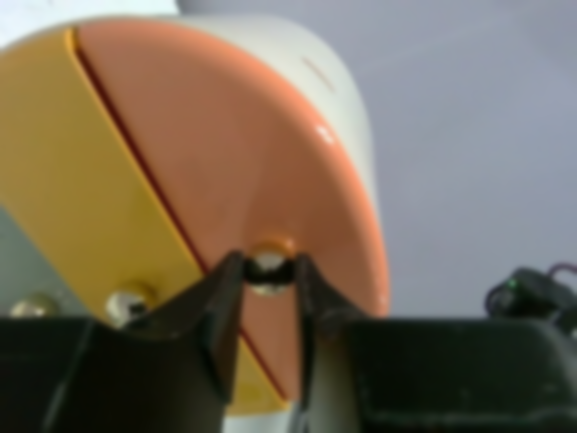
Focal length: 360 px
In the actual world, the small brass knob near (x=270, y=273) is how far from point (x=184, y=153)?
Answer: Around 5.8 cm
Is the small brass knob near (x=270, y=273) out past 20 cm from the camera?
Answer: No
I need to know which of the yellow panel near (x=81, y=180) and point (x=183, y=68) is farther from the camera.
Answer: The yellow panel near (x=81, y=180)
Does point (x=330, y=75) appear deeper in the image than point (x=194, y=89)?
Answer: Yes
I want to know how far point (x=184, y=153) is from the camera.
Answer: Around 13.7 cm
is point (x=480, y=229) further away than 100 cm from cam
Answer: No
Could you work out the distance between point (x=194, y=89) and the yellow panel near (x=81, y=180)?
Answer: Around 6.6 cm
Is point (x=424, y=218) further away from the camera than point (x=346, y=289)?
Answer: Yes
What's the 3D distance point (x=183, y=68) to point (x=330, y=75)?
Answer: Around 9.9 cm
